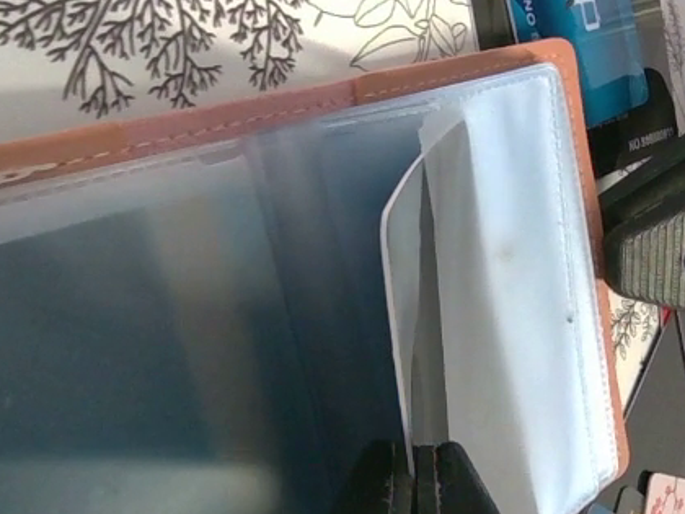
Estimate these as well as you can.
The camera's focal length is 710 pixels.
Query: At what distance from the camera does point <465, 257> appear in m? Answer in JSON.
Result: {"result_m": 0.118}
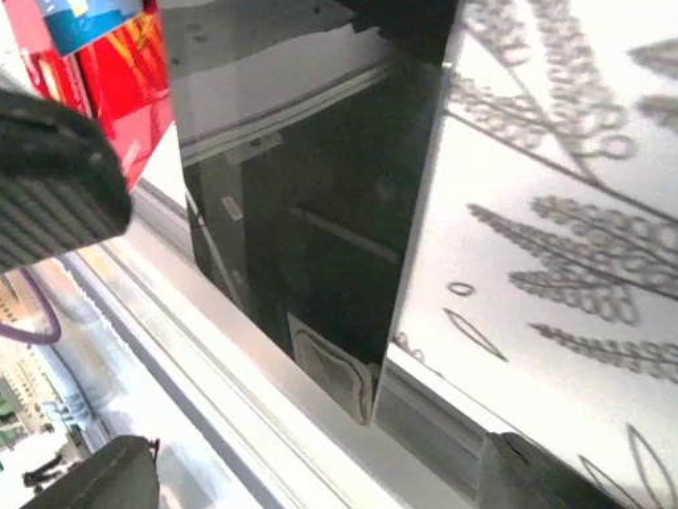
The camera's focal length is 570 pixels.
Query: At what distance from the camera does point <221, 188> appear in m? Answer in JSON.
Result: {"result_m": 0.104}
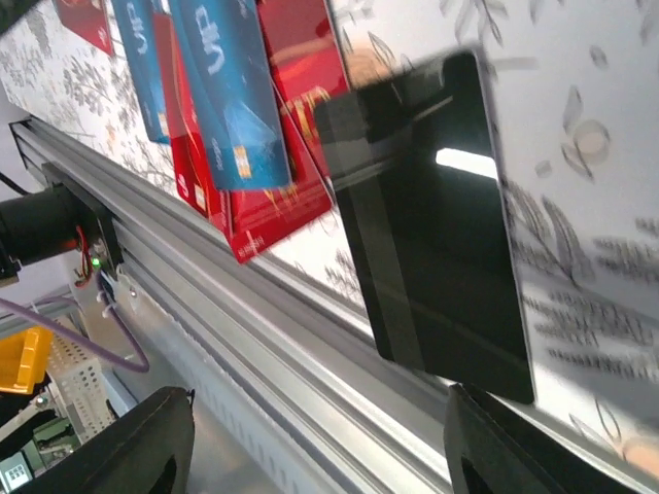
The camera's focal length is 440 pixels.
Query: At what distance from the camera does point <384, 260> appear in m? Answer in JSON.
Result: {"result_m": 0.129}
